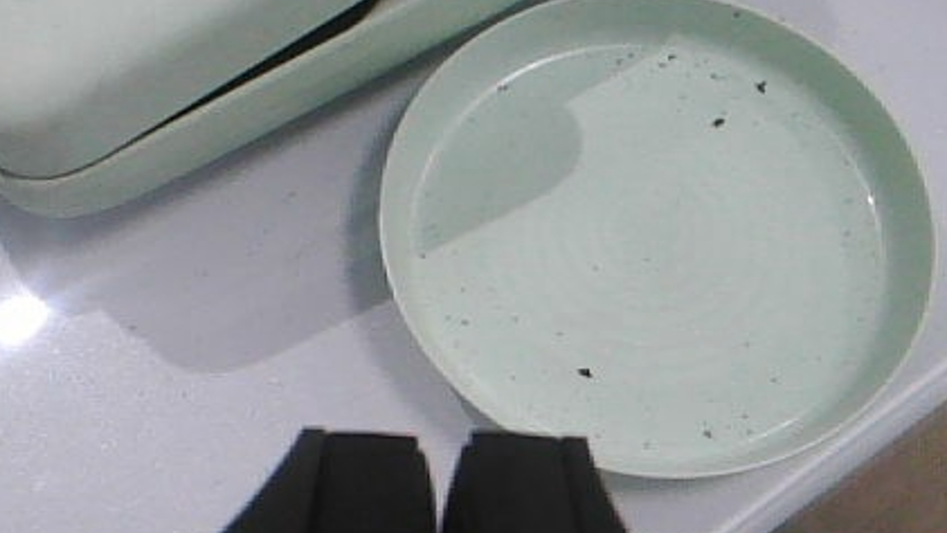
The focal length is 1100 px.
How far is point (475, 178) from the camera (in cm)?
39.5
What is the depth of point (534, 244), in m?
0.384
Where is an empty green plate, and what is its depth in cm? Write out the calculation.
Location: (657, 235)
Edges: (404, 118), (909, 344)
Size in the image = √((909 − 404)² + (344 − 118)²) = 553 px
Actual size ≈ 18.3 cm
Depth = focal length × actual size / size in the image = 1100 × 18.3 / 553 = 36.4 cm
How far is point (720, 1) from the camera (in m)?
0.405
